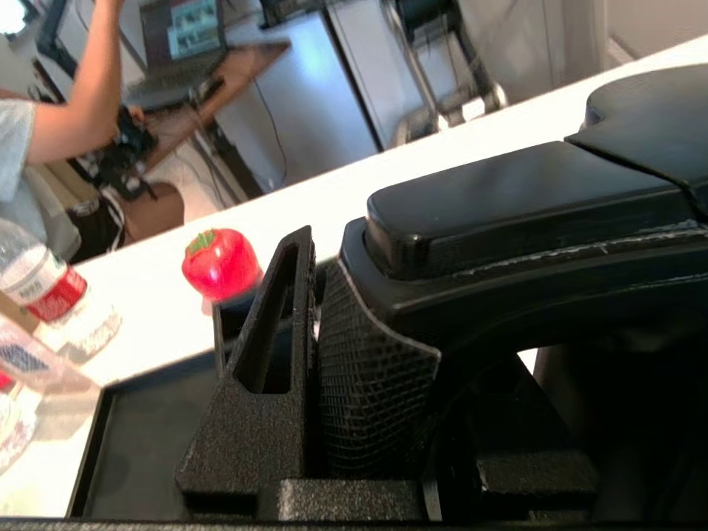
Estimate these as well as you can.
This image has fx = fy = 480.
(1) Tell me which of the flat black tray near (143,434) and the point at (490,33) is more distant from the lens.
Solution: the point at (490,33)
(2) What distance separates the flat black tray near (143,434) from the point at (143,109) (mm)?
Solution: approximately 1064 mm
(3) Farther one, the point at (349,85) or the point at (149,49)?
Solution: the point at (349,85)
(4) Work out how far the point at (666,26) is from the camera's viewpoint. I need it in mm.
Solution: approximately 930 mm
